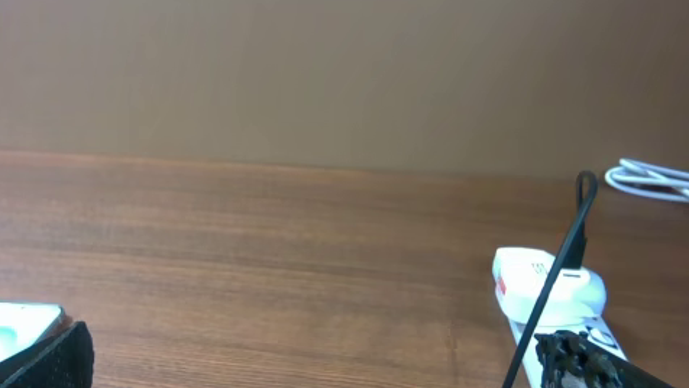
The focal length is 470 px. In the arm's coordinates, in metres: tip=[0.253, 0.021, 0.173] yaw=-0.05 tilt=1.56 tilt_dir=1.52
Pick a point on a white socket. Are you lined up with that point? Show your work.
White socket: pixel (524, 277)
Going straight down, the gripper lands: below the picture
Offset right in the picture ≈ 0.151 m
Offset up in the picture ≈ 0.206 m
Picture right, in the arm's axes = (cos(yaw), sin(yaw)) = (cos(-0.05), sin(-0.05)) = (0.999, -0.050)
Picture up, in the arm's axes = (-sin(yaw), cos(yaw)) = (0.050, 0.999)
Move = offset right * picture right + offset up * picture up = 0.151 * (0.999, -0.050) + 0.206 * (0.050, 0.999) = (0.161, 0.198) m
Target = tip + move = (0.253, 0.021) + (0.161, 0.198) = (0.414, 0.219) m
Distance to move = sqrt(0.161^2 + 0.198^2) = 0.255 m
Lined up (within 0.02 m)? 0.255 >= 0.02, so no
